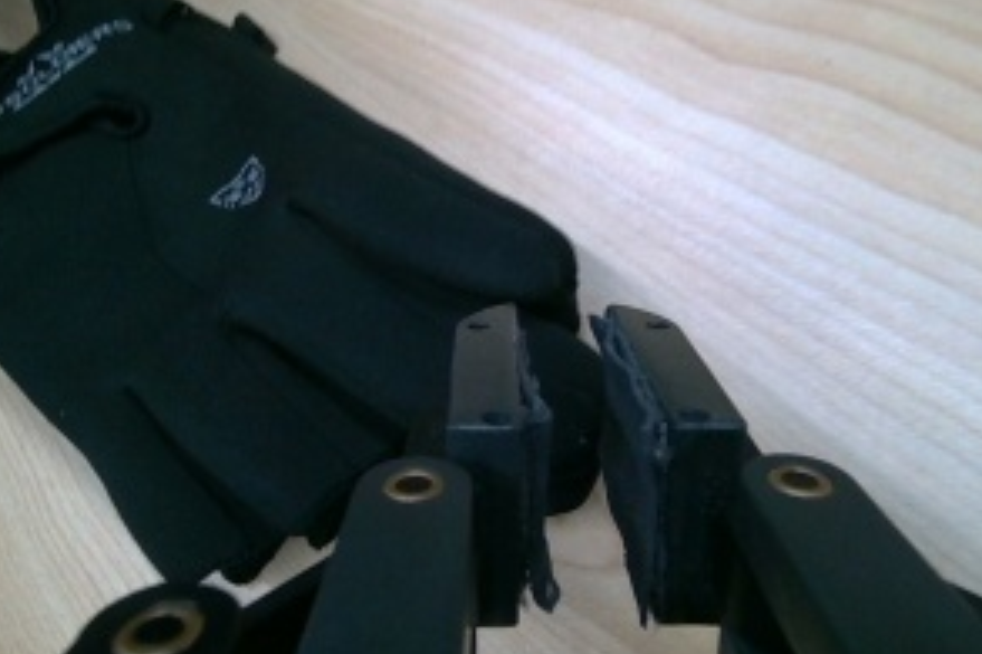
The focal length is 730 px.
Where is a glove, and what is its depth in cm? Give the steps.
Position in the image: (206, 256)
Endpoints: (62, 431), (407, 143)
Span in pixels = sqrt((407 - 62)^2 + (431 - 143)^2) = 449 px
Real span ≈ 10.6 cm
Depth = focal length * real span / span in pixels = 730 * 10.6 / 449 = 17.2 cm
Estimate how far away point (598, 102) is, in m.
0.186
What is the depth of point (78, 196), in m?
0.195
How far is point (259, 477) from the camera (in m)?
0.142
